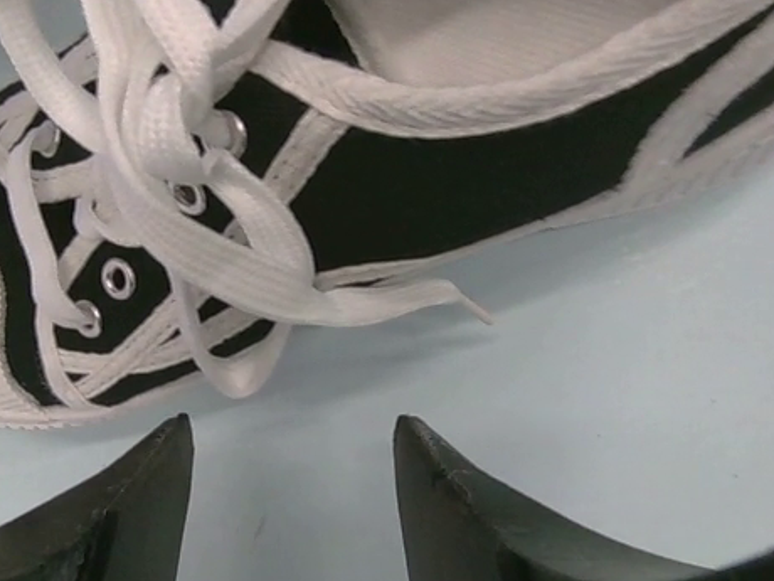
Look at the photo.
<question>fingertips—the shoe distance? Report lengths in inches. Leave out the unit.</question>
<answer>2.8</answer>
